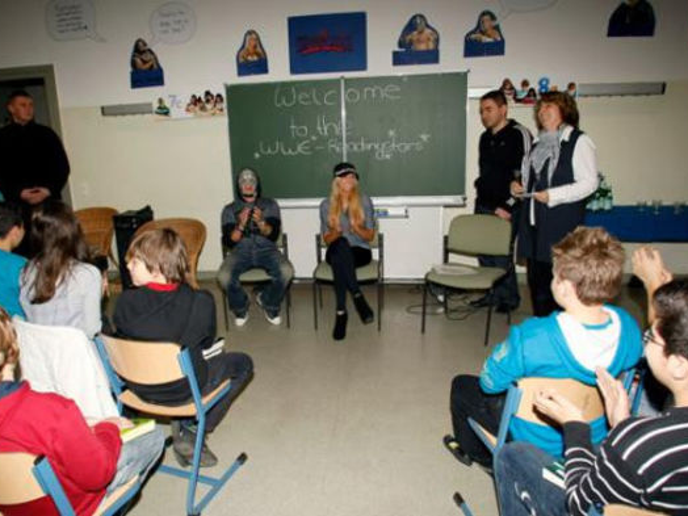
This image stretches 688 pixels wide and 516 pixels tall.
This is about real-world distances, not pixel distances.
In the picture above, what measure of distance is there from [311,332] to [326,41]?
2727 mm

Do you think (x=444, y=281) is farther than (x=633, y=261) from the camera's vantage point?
Yes

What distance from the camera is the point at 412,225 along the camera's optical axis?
15.4 feet

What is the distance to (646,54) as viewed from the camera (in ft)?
14.0

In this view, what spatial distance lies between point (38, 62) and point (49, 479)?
5.22 metres

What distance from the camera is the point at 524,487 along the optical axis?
1326 millimetres

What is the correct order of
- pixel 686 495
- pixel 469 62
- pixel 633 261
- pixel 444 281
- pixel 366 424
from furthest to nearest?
1. pixel 469 62
2. pixel 444 281
3. pixel 366 424
4. pixel 633 261
5. pixel 686 495

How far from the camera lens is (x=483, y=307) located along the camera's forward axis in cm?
419

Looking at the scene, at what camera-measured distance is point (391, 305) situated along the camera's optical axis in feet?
14.2

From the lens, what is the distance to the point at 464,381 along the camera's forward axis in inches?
78.7

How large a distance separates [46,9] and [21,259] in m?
3.96

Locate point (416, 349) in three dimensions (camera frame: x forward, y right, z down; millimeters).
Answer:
(3408, 519, 659)

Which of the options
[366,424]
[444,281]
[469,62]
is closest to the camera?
[366,424]

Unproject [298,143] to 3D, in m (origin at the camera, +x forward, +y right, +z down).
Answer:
(4.61, -0.45, -1.12)

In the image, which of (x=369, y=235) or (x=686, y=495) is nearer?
(x=686, y=495)

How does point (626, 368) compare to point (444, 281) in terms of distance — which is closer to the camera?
point (626, 368)

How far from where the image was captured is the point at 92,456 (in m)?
1.24

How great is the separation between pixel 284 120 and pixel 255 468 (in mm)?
3346

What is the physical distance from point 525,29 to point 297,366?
3.54 m

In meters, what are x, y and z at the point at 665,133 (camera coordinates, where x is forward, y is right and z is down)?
(4.40, 2.90, -1.13)

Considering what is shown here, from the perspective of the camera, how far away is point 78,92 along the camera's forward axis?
490cm

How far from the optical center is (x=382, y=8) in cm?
433
